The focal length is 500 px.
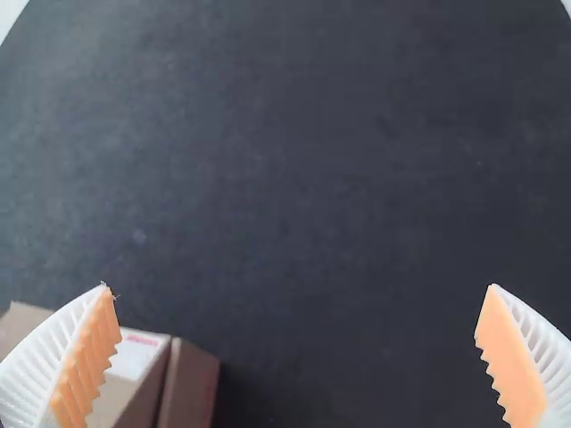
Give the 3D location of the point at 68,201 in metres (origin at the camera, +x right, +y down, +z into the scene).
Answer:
(-0.258, -0.027, 0.515)

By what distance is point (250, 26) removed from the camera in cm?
59.1

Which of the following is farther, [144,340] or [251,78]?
[251,78]

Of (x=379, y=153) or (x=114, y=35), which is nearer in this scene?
(x=379, y=153)

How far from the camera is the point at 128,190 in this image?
502 mm

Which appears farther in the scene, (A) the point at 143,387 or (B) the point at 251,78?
(B) the point at 251,78

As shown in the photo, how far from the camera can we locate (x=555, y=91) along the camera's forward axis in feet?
1.514

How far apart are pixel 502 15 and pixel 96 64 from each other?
22.33 inches

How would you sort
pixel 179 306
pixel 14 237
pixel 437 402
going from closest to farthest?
pixel 437 402, pixel 179 306, pixel 14 237

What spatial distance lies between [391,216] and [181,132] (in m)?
0.249

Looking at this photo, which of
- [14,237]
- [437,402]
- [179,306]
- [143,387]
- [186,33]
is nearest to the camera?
[143,387]

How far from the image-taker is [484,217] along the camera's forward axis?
414 mm

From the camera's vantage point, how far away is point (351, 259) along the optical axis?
421 millimetres

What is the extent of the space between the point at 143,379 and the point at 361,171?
278 mm

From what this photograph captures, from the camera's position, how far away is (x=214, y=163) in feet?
1.627

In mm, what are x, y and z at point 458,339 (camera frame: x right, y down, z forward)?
(135, 93, 370)

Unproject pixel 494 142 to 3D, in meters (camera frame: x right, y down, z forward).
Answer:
(0.201, -0.082, 0.446)

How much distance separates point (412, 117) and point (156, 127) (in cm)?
28.4

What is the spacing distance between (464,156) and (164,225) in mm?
300

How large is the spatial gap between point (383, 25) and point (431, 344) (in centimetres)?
38.4

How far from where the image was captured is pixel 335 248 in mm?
429

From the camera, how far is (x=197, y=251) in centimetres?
45.3

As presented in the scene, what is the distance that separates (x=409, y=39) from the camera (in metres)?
0.530
